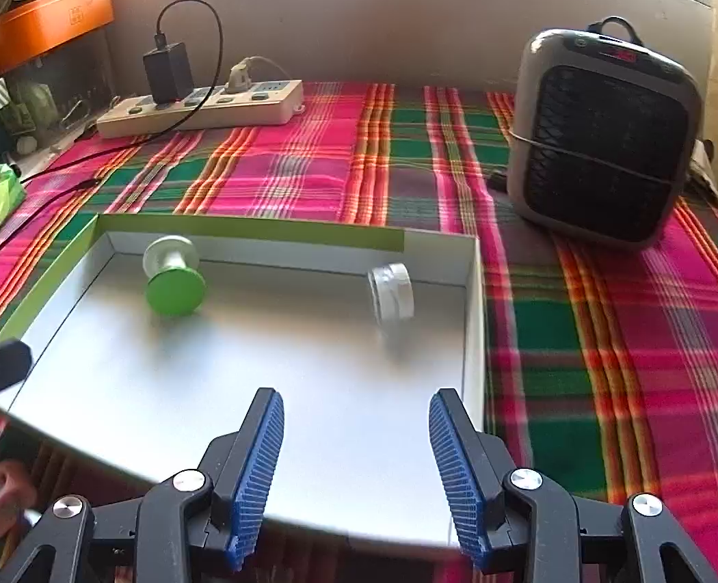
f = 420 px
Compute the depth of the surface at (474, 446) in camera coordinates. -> roughly 3.5 inches
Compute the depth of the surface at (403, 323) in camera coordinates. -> roughly 8.3 inches
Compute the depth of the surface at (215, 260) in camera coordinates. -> roughly 9.7 inches
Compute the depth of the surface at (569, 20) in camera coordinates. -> roughly 15.4 inches
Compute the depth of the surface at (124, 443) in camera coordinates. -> roughly 6.6 inches
